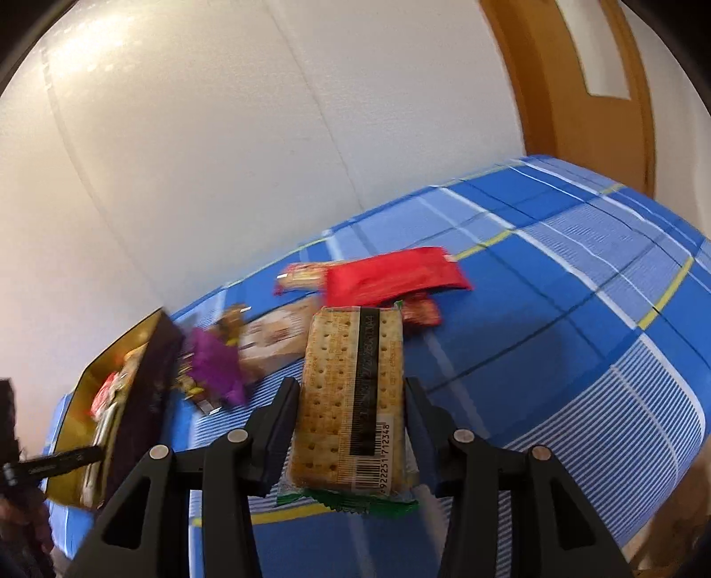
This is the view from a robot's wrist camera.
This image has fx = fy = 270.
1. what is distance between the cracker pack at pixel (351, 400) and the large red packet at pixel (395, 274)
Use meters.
0.128 m
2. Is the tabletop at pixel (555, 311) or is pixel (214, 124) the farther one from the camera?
pixel (214, 124)
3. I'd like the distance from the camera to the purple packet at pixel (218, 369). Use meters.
0.183 m
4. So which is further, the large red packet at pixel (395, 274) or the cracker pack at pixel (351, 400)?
the large red packet
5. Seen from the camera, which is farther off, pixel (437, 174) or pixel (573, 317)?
pixel (437, 174)
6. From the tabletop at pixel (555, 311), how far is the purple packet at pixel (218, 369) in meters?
0.248 m
